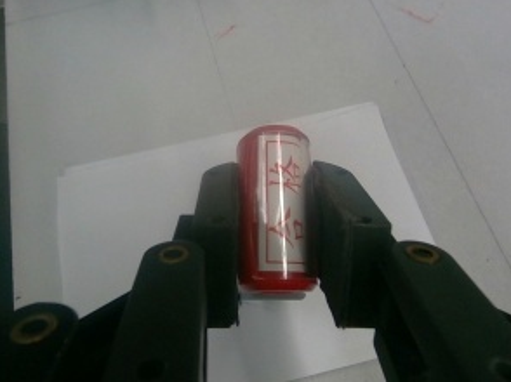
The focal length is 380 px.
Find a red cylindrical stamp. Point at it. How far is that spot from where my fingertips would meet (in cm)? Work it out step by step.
Where the fingertips would meet: pixel (270, 195), depth: about 11.2 cm
Red cylindrical stamp: pixel (273, 155), depth: about 9.6 cm
Forward = object depth - fingertip depth = 9.6 - 11.2 = -1.6 cm
Right of the fingertips: about -0.1 cm
Down from the fingertips: about -1.1 cm
Straight-line distance = sqrt(forward^2 + right^2 + down^2) = sqrt((-1.6)^2 + (-0.1)^2 + (-1.1)^2) = 1.9 cm
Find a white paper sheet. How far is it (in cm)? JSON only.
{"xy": [126, 195], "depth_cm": 16.7}
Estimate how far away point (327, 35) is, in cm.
19.9
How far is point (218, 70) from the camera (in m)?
0.192
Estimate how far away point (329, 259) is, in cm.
8.3
